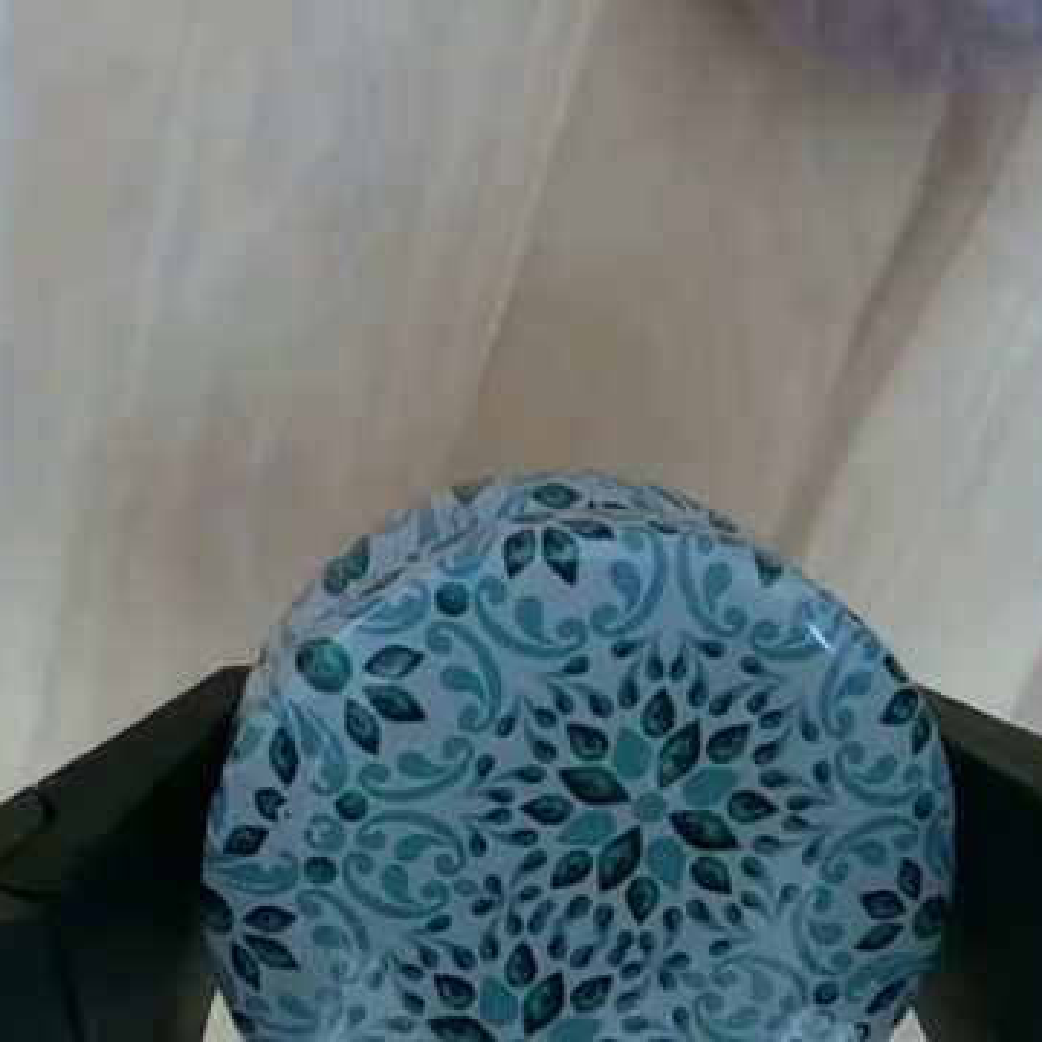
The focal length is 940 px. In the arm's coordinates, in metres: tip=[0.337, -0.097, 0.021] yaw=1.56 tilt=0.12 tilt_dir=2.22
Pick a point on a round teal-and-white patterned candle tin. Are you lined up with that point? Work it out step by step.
Round teal-and-white patterned candle tin: at (577, 759)
Going straight down, the gripper lands at: (525, 694)
Error right in the image ≈ -0.002 m
Error up in the image ≈ 0.011 m (as if seen from straight overhead; perspective puts the point's pixel below the landing spot)
Image right, in the arm's axes = (cos(yaw), sin(yaw)) = (cos(1.56), sin(1.56)) = (0.011, 1.000)
Image up, in the arm's axes = (-sin(yaw), cos(yaw)) = (-1.000, 0.011)
Move = error right × image right + error up × image up = -0.002 × (0.011, 1.000) + 0.011 × (-1.000, 0.011) = (-0.011, -0.002) m
Goal = tip + move = (0.337, -0.097) + (-0.011, -0.002) = (0.326, -0.099) m
Distance to move = √((-0.011)² + (-0.002)²) = 0.011 m
Lined up (within 0.02 m)? 0.011 < 0.02, so yes
